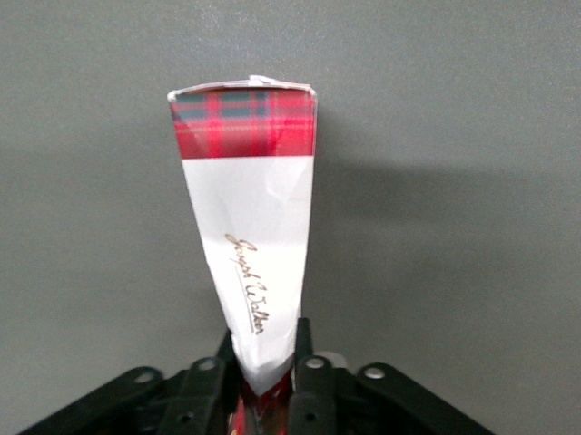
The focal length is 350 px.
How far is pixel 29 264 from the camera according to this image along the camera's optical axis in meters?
0.225

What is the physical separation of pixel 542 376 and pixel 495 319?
5.8 centimetres

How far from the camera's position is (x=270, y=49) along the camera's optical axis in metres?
0.182

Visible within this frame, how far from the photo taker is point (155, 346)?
0.791ft

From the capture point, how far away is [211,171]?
0.342 ft

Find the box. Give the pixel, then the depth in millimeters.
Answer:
(251, 255), 112 millimeters

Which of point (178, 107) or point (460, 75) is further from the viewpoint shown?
point (460, 75)

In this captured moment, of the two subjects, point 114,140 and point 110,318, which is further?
point 110,318

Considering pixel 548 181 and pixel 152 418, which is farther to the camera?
pixel 548 181

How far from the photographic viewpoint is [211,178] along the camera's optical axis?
10.5cm

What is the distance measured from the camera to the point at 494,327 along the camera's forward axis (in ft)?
0.747

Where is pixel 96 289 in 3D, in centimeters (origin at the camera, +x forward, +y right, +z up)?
(22.9, -12.8, -4.4)

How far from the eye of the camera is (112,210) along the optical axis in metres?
0.212

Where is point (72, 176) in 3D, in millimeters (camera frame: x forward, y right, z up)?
(206, -130, 27)

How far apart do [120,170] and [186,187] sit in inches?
1.55

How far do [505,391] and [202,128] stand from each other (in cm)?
26.6

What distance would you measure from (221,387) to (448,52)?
0.186 m

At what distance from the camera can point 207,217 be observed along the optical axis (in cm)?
10.9
